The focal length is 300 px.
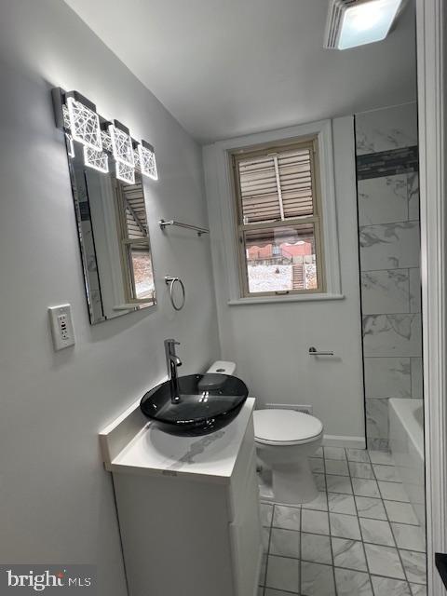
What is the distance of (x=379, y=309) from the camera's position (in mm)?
2174

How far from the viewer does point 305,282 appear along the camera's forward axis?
2365 mm

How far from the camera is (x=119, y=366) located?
1.24 m

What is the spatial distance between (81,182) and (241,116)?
132 cm

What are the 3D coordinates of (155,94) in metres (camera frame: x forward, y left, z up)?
(1.64, 0.37, 1.09)

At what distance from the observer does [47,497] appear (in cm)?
87

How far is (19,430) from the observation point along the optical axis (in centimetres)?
80

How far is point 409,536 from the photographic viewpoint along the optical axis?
1.58 m

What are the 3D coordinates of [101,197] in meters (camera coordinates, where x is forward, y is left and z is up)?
(1.21, 0.48, 0.40)

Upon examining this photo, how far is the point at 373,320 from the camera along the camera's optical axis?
219cm

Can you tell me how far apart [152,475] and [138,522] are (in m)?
0.24

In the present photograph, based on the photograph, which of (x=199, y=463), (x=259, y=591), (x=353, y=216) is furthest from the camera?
(x=353, y=216)

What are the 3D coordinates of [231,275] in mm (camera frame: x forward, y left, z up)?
(2418, -63, 181)

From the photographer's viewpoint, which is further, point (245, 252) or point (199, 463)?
point (245, 252)

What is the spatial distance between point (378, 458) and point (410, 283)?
1272mm

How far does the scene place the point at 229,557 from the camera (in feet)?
3.46

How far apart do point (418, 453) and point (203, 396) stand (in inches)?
44.6

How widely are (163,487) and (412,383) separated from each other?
191 centimetres

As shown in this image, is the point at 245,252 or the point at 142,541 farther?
the point at 245,252

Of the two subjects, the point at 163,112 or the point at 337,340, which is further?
the point at 337,340

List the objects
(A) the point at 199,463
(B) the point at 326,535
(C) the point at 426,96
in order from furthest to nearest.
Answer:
(B) the point at 326,535, (A) the point at 199,463, (C) the point at 426,96

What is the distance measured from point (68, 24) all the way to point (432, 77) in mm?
1171

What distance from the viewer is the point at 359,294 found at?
2.21 metres
